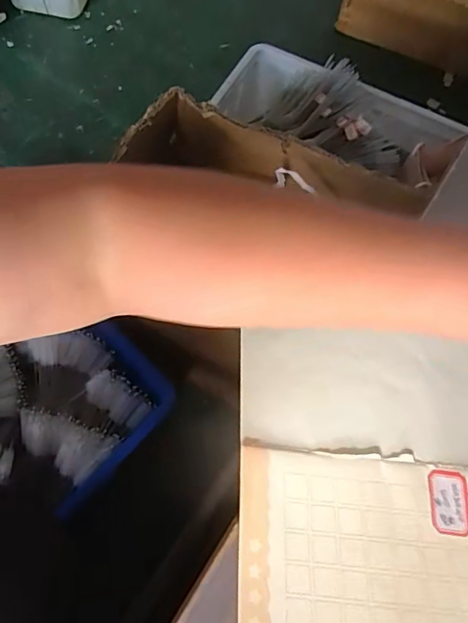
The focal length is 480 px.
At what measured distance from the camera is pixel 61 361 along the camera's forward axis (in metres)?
0.763

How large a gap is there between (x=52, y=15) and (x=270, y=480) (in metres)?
1.494

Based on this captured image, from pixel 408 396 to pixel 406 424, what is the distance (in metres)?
0.020

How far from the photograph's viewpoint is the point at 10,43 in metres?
1.229

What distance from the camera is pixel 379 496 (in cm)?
33.8

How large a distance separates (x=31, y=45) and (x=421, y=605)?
1.514 m

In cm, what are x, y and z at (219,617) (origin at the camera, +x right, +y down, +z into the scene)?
(-1.3, 17.5, 29.5)

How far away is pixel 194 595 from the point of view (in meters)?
0.299

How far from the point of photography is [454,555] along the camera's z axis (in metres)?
0.336

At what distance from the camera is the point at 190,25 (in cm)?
134.6

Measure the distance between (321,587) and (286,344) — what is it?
150 millimetres

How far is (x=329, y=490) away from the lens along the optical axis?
33.2cm

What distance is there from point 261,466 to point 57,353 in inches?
21.06

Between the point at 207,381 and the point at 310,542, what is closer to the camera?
the point at 310,542

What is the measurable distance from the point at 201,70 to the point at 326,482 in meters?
1.357

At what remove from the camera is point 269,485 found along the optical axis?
0.325 metres

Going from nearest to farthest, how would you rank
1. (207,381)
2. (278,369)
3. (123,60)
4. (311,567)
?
(311,567), (278,369), (207,381), (123,60)

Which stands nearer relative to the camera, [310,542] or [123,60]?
[310,542]

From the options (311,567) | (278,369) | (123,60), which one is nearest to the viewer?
(311,567)

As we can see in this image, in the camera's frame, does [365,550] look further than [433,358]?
No

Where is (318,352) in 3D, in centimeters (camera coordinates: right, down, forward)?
(5.6, 2.7, 36.5)

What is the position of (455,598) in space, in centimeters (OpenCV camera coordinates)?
(12.5, 16.7, 32.7)

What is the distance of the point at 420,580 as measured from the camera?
1.073ft
